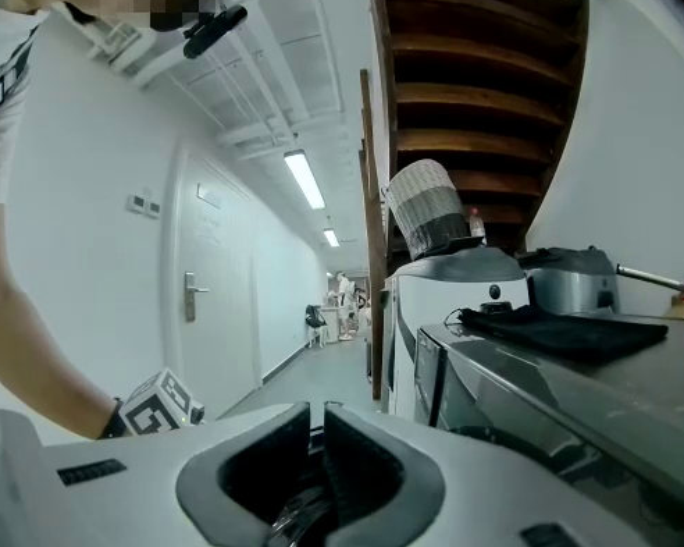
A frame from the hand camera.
the surface at 359,198 depth value - 3.36 metres
closest to lens, the surface at 499,286 or the surface at 394,409 - the surface at 499,286
the surface at 255,315 distance to camera - 2.02 metres
the surface at 341,375 camera range - 2.37 metres
Distance (the surface at 394,409, the surface at 359,198) - 3.12 metres
